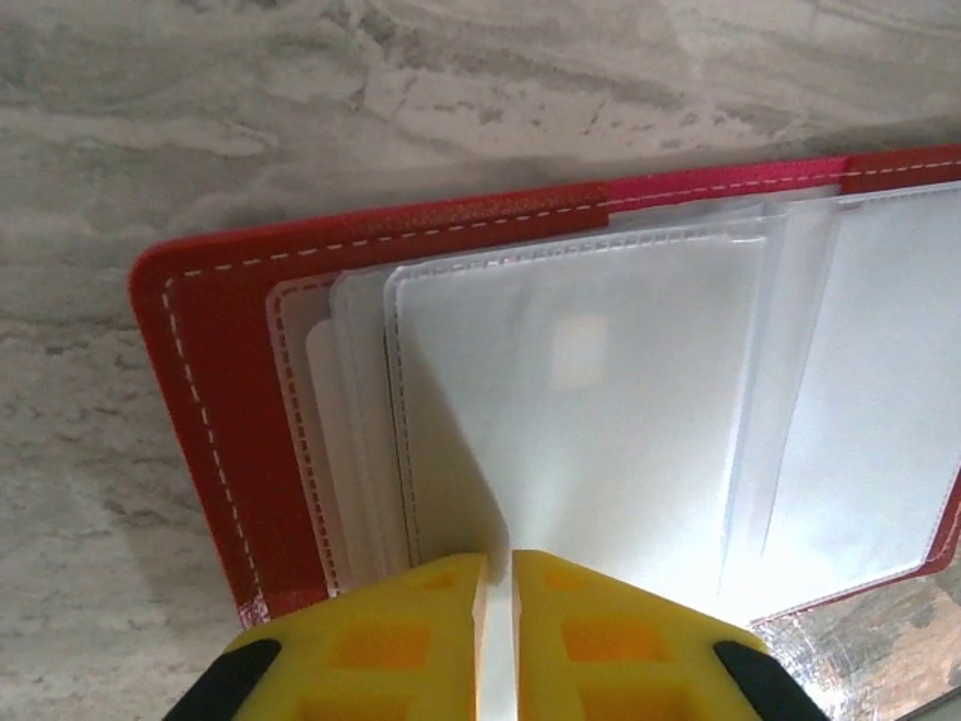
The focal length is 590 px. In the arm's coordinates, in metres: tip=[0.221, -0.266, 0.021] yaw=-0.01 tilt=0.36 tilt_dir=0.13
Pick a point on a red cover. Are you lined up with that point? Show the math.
Red cover: pixel (198, 289)
Going straight down, the gripper lands at: (480, 551)
Error right in the picture ≈ -0.034 m
Error up in the picture ≈ 0.050 m
Picture right, in the arm's axes = (cos(yaw), sin(yaw)) = (cos(-0.01), sin(-0.01)) = (1.000, -0.010)
Picture up, in the arm's axes = (-sin(yaw), cos(yaw)) = (0.010, 1.000)
Move = error right * picture right + error up * picture up = -0.034 * (1.000, -0.010) + 0.050 * (0.010, 1.000) = (-0.034, 0.050) m
Target = tip + move = (0.221, -0.266) + (-0.034, 0.050) = (0.187, -0.216) m
Length of the move = sqrt((-0.034)^2 + 0.050^2) = 0.060 m
Lined up (within 0.02 m)? 0.060 >= 0.02, so no
